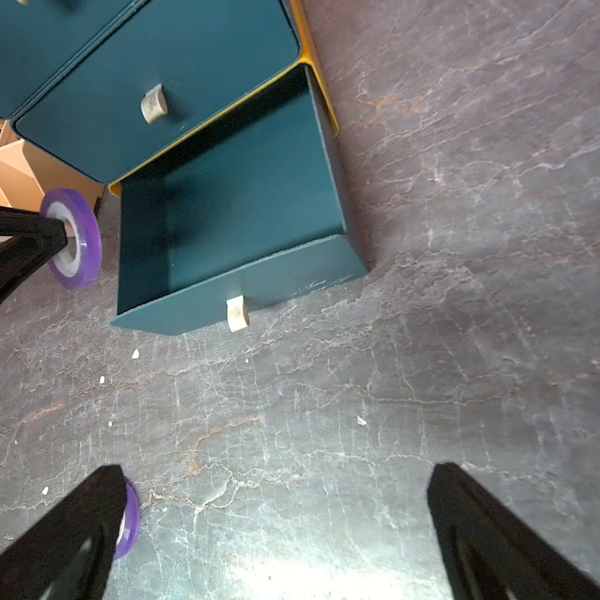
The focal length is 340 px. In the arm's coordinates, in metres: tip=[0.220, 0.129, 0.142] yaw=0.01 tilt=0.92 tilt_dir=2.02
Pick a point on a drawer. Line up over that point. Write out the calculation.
Drawer: at (212, 48)
Where the gripper would land: (377, 452)
Error right in the picture ≈ -0.050 m
Error up in the picture ≈ 0.210 m
Picture right, in the arm's axes = (cos(yaw), sin(yaw)) = (cos(0.01), sin(0.01)) = (1.000, 0.010)
Picture up, in the arm's axes = (-sin(yaw), cos(yaw)) = (-0.010, 1.000)
Move = error right × picture right + error up × picture up = -0.050 × (1.000, 0.010) + 0.210 × (-0.010, 1.000) = (-0.052, 0.209) m
Goal = tip + move = (0.220, 0.129) + (-0.052, 0.209) = (0.168, 0.338) m
Length of the move = √((-0.052)² + 0.209²) = 0.215 m
Lined up before moving (within 0.02 m)? 0.215 ≥ 0.02, so no
